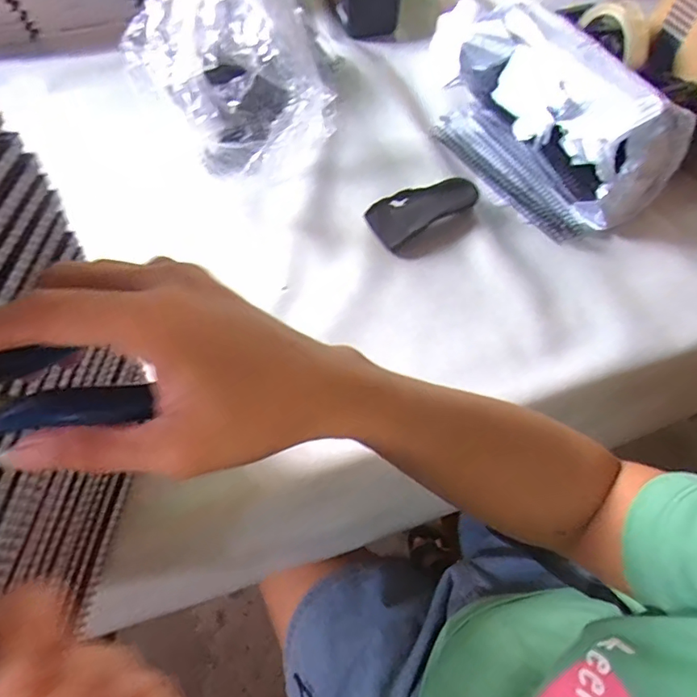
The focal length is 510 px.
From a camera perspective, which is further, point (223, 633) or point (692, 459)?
point (692, 459)

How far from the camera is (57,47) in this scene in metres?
0.741

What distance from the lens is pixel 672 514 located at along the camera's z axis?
0.236 metres

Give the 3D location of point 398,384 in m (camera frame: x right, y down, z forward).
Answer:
(0.021, 0.015, 0.221)

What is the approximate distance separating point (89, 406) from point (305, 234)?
0.388 metres

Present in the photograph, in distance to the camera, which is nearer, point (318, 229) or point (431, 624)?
point (431, 624)

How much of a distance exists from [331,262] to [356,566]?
0.311 meters

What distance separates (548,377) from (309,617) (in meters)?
0.316

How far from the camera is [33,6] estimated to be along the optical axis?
27.38 inches

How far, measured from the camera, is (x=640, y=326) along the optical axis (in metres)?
0.482

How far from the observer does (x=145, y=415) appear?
18.3cm

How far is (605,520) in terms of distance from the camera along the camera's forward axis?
0.287 metres

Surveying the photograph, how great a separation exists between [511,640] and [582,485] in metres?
0.189

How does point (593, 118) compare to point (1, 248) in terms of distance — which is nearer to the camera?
point (1, 248)

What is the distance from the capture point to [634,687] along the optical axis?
0.224m

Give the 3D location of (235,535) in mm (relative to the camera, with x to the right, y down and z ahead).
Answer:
(-92, 152, 415)

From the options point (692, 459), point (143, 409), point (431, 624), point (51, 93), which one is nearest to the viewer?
point (143, 409)

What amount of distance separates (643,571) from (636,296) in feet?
1.052

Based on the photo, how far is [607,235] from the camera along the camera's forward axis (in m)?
0.527

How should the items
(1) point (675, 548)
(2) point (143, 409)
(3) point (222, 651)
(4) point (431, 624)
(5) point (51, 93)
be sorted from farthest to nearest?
(3) point (222, 651) > (5) point (51, 93) > (4) point (431, 624) > (1) point (675, 548) > (2) point (143, 409)

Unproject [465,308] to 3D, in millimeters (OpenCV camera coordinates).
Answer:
(111, -38, 492)

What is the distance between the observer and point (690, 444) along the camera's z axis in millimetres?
1367

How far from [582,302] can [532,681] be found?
31.7 cm
